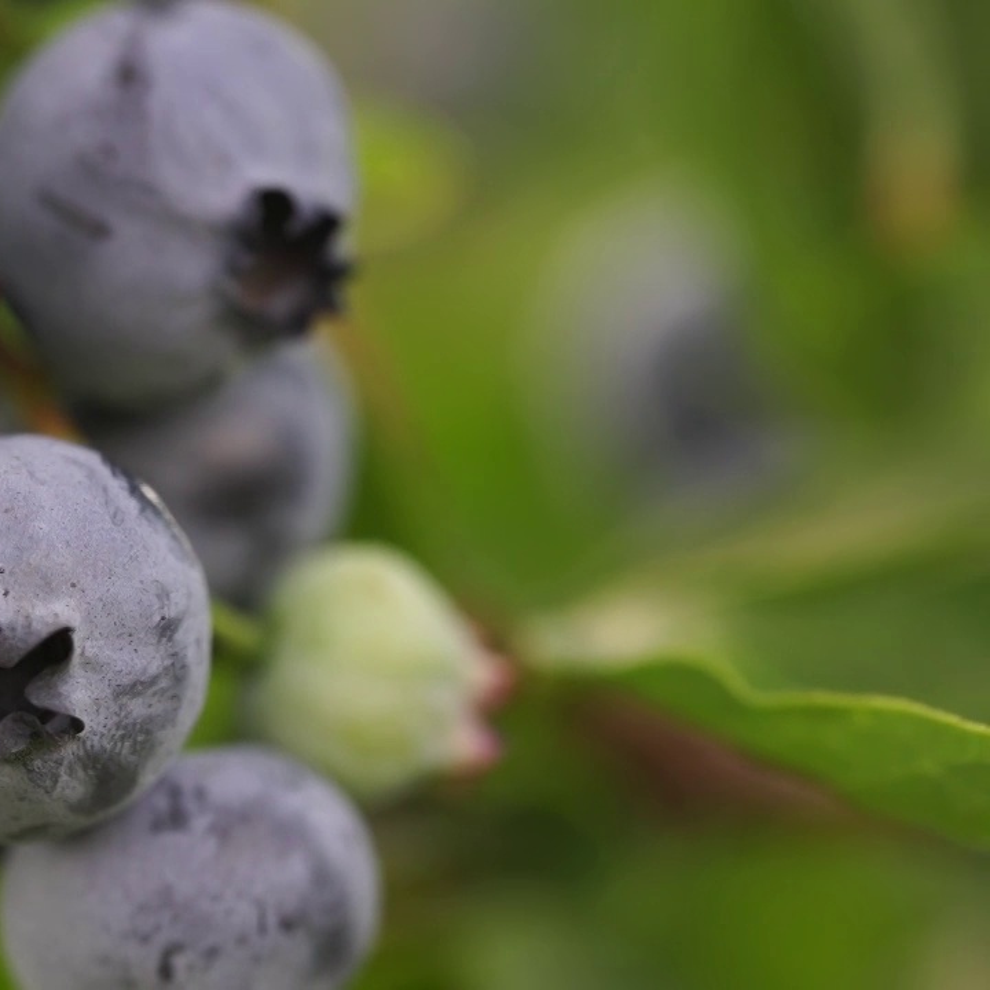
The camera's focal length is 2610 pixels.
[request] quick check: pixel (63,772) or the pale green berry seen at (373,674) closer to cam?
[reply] Pixel (63,772).
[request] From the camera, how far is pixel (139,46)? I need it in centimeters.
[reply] 10.0 cm.
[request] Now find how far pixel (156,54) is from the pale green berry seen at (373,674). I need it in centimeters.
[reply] 2.8 cm.
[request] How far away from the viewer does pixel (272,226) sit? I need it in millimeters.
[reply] 100 mm.
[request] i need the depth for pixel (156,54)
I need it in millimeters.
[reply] 99 mm.
